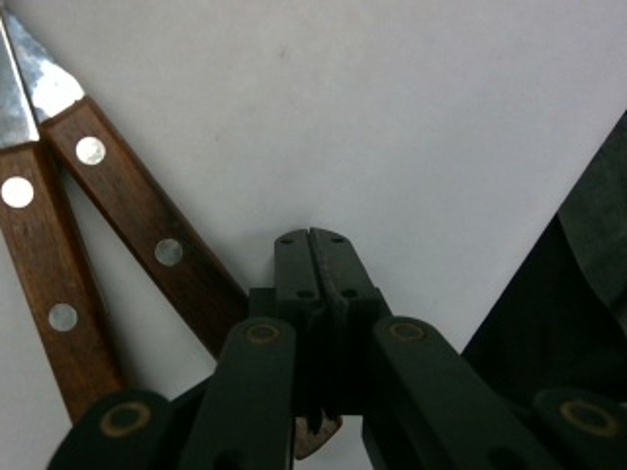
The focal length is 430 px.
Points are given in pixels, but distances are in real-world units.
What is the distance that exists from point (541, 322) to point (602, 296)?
0.098ft

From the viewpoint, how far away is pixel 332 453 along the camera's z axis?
10.8cm

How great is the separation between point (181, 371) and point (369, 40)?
9.7 cm

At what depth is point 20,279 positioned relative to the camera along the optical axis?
86 mm

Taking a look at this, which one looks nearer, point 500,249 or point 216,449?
point 216,449

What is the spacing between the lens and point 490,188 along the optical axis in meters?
0.12

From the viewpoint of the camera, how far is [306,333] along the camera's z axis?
0.245 ft

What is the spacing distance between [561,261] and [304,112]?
16.6 cm

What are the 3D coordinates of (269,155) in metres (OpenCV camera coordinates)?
(-0.011, -0.020, 0.106)

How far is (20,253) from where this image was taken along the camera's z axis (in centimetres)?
8.5

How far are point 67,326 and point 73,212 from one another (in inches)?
1.02

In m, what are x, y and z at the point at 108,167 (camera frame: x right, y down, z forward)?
(-0.044, -0.015, 0.088)

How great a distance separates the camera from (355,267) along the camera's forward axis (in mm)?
84

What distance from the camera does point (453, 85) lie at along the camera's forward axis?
118mm

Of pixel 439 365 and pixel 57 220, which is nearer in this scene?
pixel 439 365

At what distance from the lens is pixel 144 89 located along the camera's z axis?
0.316ft

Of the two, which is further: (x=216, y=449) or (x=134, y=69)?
(x=134, y=69)

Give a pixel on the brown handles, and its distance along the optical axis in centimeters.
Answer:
(55,269), 8.7 centimeters
